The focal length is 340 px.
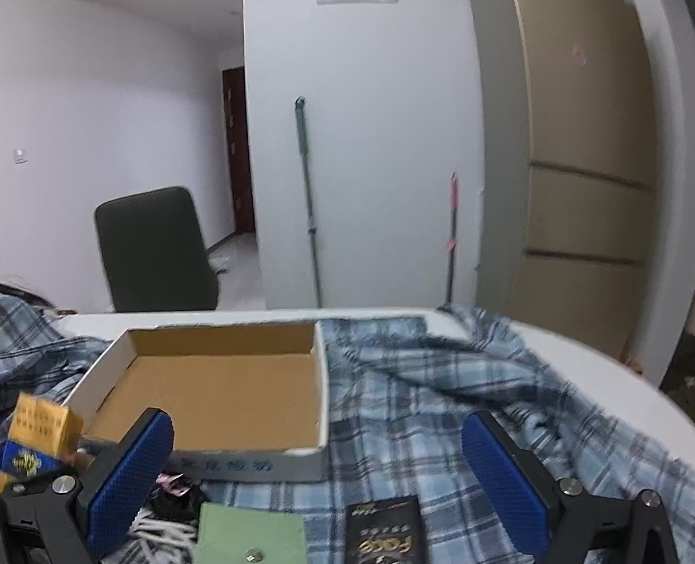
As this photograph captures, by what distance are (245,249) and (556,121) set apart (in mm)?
3374

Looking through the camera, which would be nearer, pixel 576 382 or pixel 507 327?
pixel 576 382

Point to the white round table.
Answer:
(674, 414)

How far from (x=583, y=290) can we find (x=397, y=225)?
770 millimetres

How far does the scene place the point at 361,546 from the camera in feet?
0.503

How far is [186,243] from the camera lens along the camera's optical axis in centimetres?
107.2

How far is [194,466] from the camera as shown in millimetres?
204

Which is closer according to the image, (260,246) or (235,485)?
(235,485)

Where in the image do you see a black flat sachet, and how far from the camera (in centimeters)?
(386, 545), 15.1 centimeters

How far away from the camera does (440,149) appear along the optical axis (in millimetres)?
1265

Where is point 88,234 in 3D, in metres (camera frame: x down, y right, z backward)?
(-0.352, -1.648, -1.742)

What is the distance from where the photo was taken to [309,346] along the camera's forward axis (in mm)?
383

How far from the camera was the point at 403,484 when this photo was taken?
8.64 inches

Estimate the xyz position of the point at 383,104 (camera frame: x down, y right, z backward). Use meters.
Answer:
(-0.702, 0.154, -1.223)

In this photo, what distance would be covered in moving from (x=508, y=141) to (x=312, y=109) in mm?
752

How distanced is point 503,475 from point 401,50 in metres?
1.448

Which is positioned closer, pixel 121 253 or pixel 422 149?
pixel 121 253

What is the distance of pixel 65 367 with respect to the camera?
0.286 m

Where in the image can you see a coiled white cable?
[163,543]

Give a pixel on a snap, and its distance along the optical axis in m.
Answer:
(255, 555), 0.148 m

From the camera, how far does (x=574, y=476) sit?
0.193m
